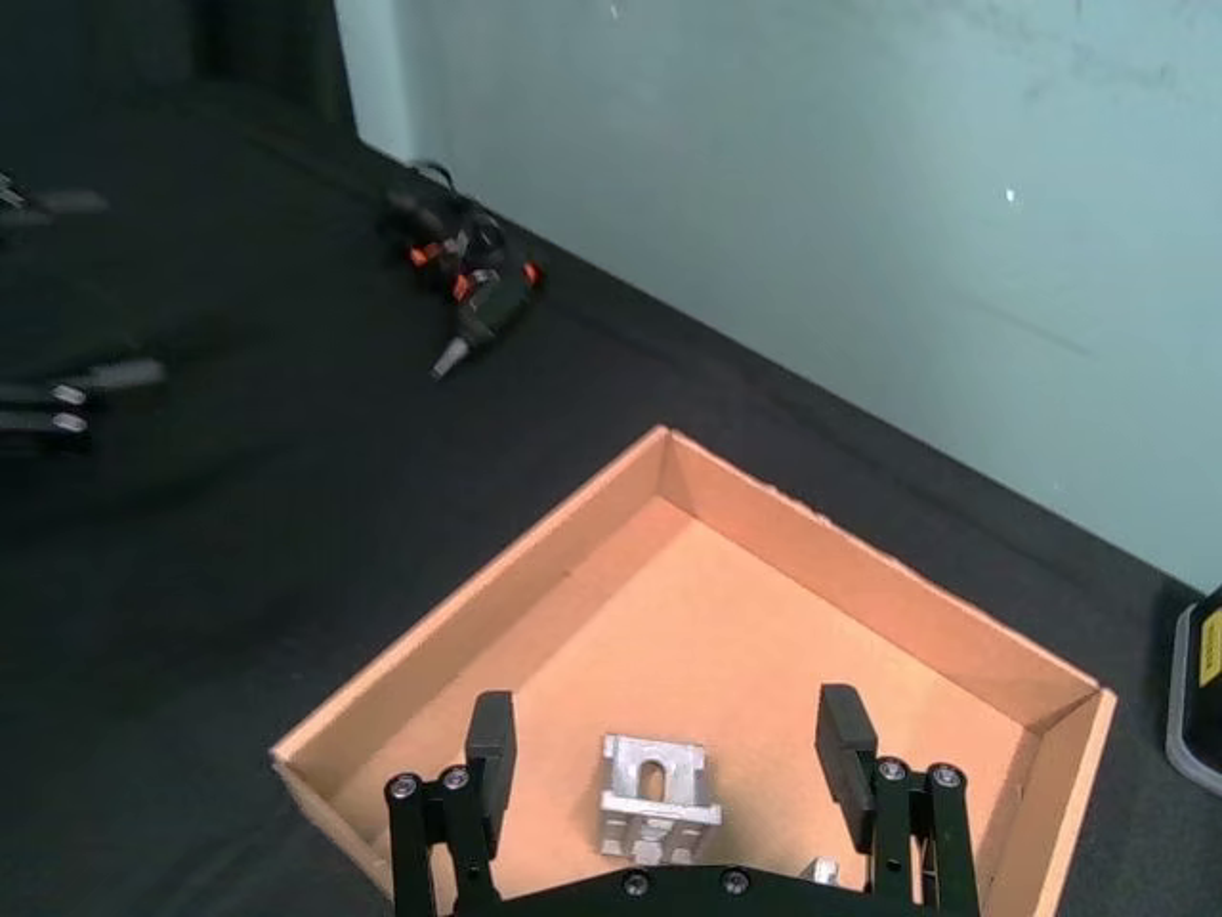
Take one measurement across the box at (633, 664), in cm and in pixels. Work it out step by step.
Real size ≈ 25.1 cm
Opposite edges: (382, 654), (1096, 683)
Apparent size = √((1096 − 382)² + (683 − 654)²) = 715 px
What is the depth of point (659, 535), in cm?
34.2
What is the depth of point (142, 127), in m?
0.58
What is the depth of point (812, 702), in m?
0.29
